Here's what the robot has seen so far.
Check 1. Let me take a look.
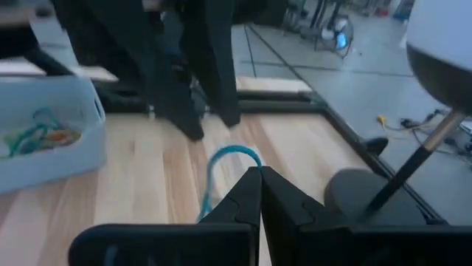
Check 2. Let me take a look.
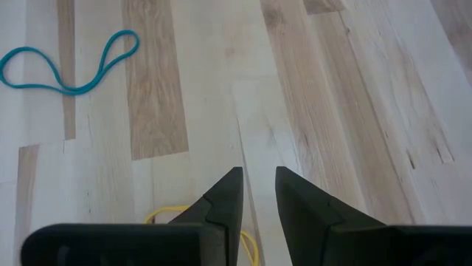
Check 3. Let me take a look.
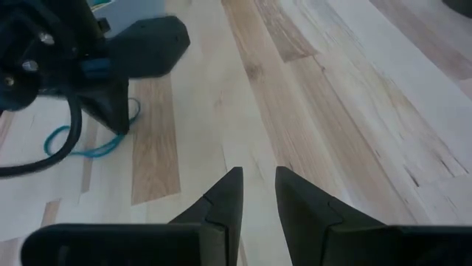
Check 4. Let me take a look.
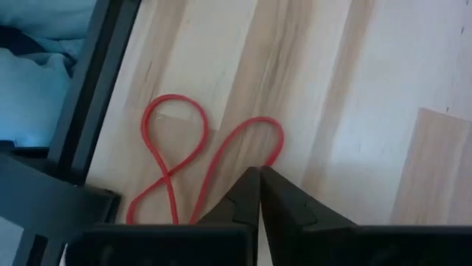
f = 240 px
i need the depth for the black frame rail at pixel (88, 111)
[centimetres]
10.9

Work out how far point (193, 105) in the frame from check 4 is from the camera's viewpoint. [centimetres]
10.7

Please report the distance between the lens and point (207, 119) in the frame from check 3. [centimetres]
24.5

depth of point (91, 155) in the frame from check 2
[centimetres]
19.0

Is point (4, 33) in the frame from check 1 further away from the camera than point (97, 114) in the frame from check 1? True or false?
False

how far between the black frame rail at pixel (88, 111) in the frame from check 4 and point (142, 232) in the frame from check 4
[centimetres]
9.5

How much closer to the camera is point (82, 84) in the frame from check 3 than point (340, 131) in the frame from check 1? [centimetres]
37.7

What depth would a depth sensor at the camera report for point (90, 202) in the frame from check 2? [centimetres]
18.1

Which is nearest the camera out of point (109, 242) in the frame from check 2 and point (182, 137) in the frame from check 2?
point (109, 242) in the frame from check 2

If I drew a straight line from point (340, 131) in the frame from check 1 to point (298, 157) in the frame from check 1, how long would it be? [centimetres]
16.4

